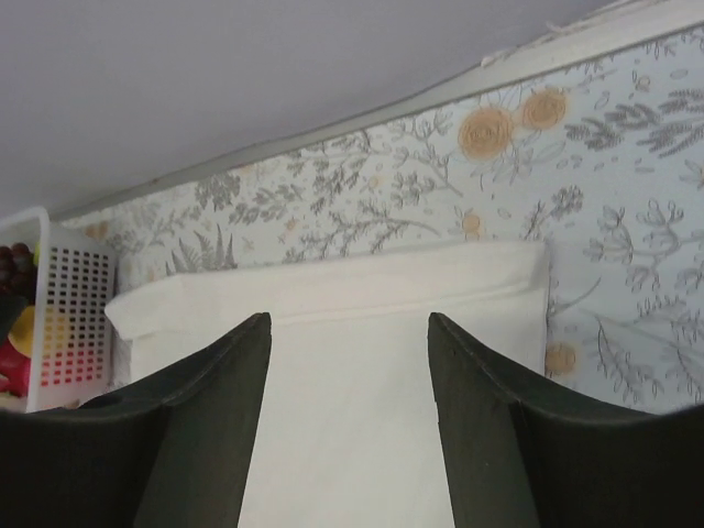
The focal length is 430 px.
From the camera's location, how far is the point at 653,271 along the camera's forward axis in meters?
0.243

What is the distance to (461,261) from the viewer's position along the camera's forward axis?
1.006 feet

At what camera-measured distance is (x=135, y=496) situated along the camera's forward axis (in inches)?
2.47

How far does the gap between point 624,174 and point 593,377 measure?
123 millimetres

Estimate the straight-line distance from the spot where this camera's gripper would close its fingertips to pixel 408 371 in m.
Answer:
0.189

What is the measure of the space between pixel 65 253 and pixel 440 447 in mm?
483

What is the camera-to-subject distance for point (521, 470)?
0.067 meters

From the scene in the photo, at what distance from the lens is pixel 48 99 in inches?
14.92

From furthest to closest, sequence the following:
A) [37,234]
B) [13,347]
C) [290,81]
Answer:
[37,234] → [13,347] → [290,81]

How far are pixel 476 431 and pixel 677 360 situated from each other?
20.8cm

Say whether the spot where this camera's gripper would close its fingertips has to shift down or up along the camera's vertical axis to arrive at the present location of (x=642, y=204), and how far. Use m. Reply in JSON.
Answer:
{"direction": "up", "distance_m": 0.057}

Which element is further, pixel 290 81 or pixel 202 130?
pixel 202 130

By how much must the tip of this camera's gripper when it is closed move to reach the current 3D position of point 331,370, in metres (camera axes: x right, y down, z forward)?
(-0.016, 0.066, 0.216)

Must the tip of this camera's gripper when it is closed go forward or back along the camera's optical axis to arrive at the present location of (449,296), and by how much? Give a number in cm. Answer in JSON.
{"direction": "forward", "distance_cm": 16.1}

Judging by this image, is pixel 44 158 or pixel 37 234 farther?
pixel 37 234

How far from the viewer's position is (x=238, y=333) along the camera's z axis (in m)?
0.120

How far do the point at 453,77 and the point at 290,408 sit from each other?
311 mm

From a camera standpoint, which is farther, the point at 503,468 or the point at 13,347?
the point at 13,347

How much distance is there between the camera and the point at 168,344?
505mm

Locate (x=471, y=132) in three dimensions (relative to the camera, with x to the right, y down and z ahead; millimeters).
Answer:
(87, -100, 315)

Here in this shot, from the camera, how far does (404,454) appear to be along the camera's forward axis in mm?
320

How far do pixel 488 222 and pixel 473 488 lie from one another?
23.3cm

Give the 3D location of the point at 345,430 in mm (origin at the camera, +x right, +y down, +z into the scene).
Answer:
(-5, 132, 352)

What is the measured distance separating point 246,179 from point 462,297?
0.876ft

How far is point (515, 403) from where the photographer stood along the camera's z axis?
0.243ft

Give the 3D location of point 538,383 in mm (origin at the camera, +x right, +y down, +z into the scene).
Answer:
(38, 23, 87)

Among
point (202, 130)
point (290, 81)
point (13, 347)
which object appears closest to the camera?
point (290, 81)
